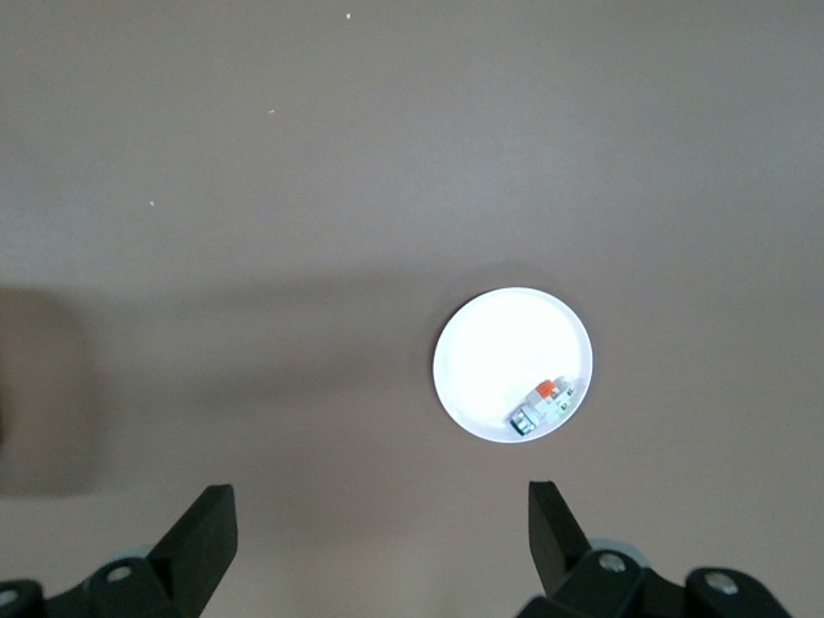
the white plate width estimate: 18.6cm.
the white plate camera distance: 58.2cm.
